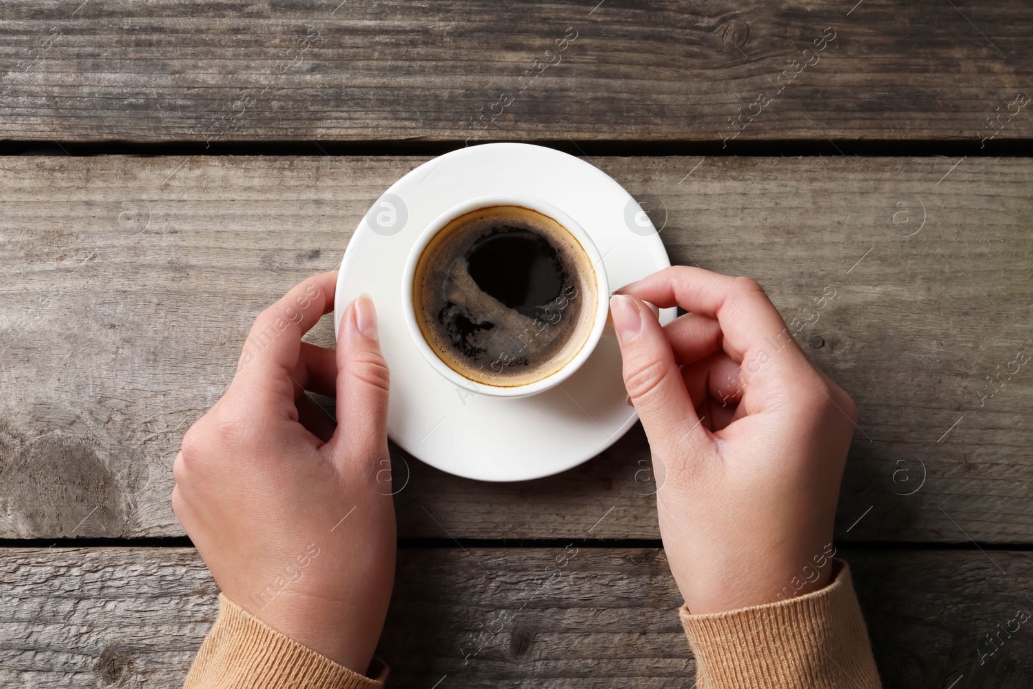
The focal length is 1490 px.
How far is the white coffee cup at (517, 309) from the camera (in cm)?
62.2
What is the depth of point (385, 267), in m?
0.64
